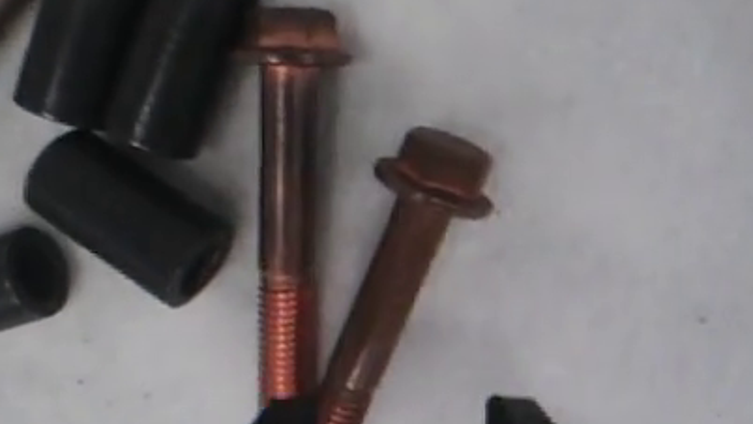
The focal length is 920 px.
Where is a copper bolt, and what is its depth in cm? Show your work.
Pixel: (296, 40)
Edges: (293, 9), (311, 389)
Span in pixels = sqrt((311 - 293)**2 + (389 - 9)**2) = 380 px
True span ~ 6.7 cm
Depth = focal length * true span / span in pixels = 920 * 6.7 / 380 = 16.2 cm
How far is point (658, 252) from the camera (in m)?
0.15
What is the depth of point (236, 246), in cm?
17.1
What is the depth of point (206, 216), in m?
0.16
